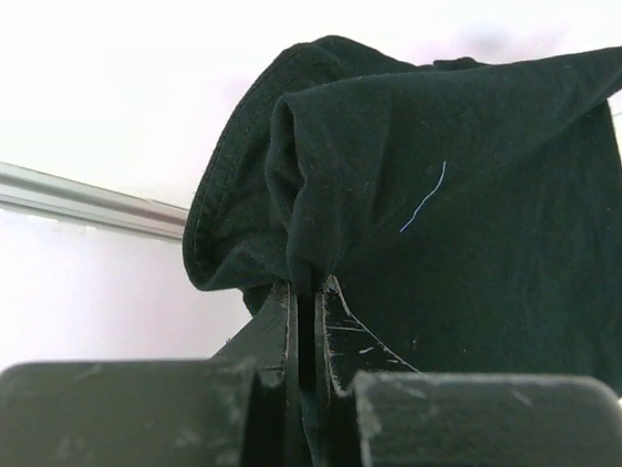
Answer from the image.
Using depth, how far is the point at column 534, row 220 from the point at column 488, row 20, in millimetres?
roughly 133 millimetres
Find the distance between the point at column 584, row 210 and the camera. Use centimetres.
roughly 29.3 centimetres
